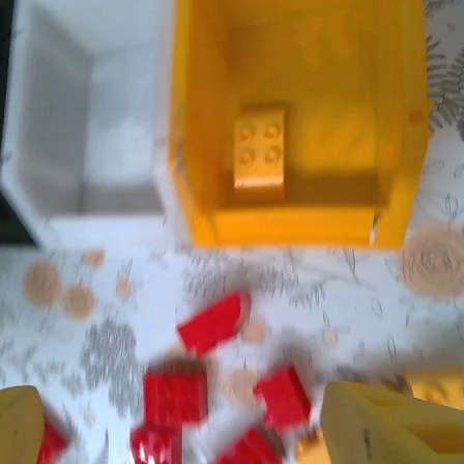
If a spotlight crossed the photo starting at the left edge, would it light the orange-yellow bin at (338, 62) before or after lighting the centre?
after
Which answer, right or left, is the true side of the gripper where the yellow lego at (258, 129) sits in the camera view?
right
